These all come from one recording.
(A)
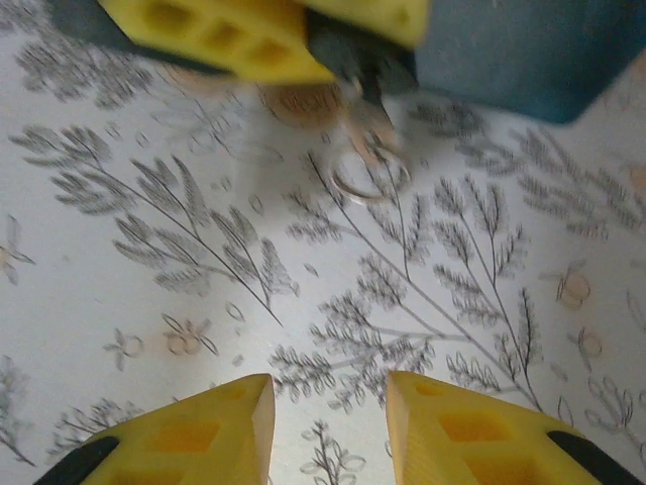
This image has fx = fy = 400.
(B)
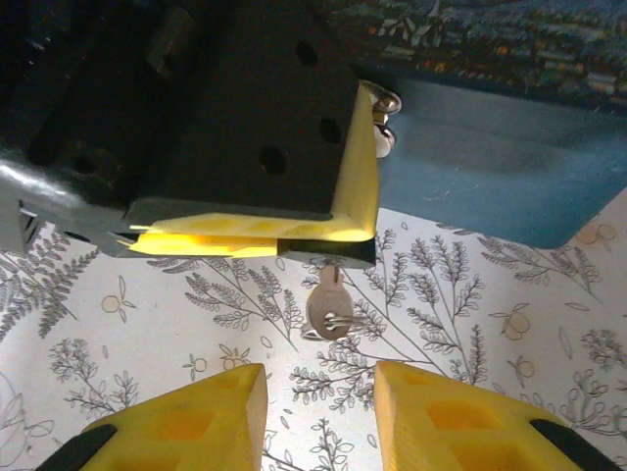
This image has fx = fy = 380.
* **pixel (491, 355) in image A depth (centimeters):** 12.5
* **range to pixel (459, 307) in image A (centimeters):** 12.9
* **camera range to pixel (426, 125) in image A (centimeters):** 15.5
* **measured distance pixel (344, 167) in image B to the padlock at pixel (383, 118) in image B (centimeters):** 3.8
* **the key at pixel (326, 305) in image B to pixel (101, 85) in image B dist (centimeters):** 7.5
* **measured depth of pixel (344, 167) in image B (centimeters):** 8.1
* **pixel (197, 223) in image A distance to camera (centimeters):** 13.0
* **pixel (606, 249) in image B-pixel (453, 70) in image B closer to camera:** pixel (453, 70) in image B
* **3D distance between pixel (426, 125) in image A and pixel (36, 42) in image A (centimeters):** 15.3
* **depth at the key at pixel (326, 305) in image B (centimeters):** 10.9
